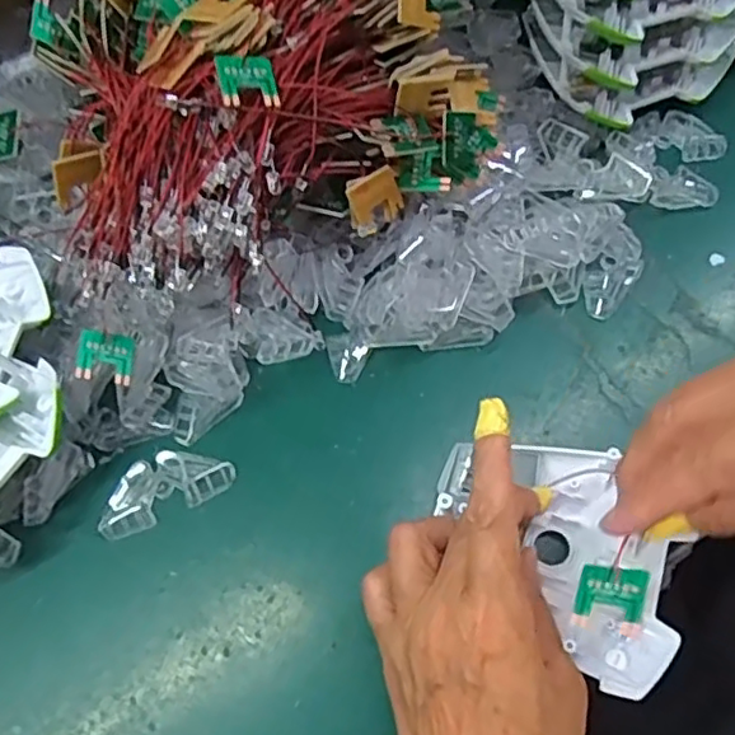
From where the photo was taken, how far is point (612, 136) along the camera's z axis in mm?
399

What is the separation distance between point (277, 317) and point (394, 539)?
127mm

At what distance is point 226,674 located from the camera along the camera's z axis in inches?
12.41

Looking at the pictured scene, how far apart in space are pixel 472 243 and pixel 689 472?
17.1cm

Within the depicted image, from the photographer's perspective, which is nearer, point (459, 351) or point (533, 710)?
point (533, 710)

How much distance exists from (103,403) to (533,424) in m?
0.21

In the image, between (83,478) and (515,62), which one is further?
(515,62)

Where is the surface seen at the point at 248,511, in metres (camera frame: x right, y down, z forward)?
(-0.056, 0.069, 0.343)

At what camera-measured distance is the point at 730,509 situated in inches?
9.59

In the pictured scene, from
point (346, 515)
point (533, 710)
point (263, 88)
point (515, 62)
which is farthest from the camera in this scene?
point (515, 62)

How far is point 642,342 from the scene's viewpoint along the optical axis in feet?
1.20

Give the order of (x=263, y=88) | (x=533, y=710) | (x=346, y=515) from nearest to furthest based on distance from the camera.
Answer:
(x=533, y=710) → (x=263, y=88) → (x=346, y=515)

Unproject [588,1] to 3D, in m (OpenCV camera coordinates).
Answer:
(0.116, -0.192, 0.379)

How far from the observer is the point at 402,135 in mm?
330

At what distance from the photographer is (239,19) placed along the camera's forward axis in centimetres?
32.1

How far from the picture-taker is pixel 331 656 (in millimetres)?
316

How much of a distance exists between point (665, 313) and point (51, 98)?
0.34 metres

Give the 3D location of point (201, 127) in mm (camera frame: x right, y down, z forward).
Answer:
(-74, -107, 322)

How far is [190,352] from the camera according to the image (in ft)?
1.15

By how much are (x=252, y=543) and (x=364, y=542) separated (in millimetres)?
52

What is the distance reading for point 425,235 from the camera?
367mm

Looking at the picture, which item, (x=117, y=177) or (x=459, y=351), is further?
(x=459, y=351)
